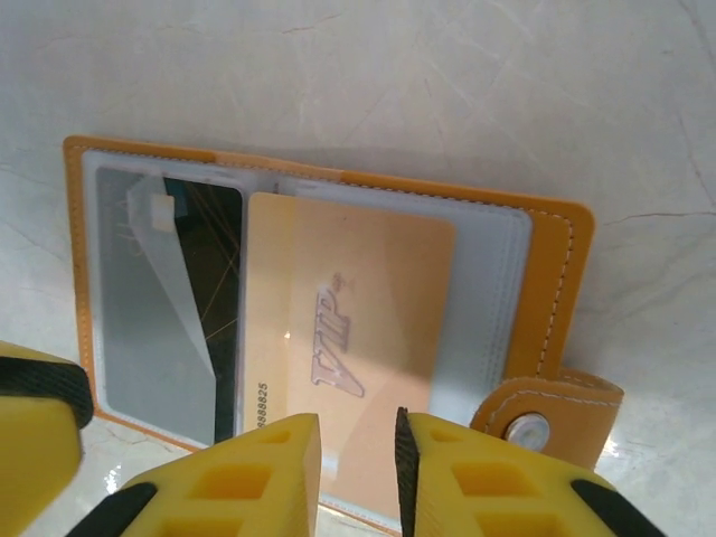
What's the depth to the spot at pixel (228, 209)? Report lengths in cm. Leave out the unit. 12.0
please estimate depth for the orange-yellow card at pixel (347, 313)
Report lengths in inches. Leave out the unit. 4.4
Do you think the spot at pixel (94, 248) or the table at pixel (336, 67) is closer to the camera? table at pixel (336, 67)
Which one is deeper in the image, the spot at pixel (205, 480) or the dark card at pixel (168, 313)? dark card at pixel (168, 313)
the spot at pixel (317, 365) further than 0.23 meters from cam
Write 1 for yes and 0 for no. 0
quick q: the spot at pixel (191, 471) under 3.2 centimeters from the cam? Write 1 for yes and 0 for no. 0
